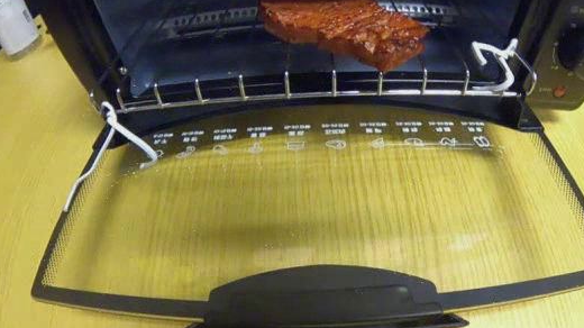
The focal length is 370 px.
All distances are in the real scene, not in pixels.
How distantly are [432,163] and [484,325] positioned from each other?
0.346 feet

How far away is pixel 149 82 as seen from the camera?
9.25 inches

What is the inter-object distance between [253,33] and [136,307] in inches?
8.54

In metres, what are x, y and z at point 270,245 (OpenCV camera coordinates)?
(-0.011, 0.047, 0.180)

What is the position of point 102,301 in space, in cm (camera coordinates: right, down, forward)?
(-10.5, 8.2, 16.7)

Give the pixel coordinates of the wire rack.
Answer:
(318, 76)

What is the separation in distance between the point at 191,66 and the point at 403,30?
15.4cm

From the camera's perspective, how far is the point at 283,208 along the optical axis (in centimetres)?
19.4

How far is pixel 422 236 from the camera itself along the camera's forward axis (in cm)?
17.1

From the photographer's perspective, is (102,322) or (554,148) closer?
(102,322)

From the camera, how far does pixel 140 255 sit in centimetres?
18.6

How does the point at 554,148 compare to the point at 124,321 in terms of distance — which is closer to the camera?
the point at 124,321

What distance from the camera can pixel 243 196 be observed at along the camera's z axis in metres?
0.202

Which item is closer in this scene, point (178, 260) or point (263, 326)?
point (263, 326)

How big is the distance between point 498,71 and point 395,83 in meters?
0.065

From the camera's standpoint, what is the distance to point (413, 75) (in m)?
0.189

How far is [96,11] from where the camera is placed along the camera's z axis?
0.167 m

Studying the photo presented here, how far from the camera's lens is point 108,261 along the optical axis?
18.6 centimetres
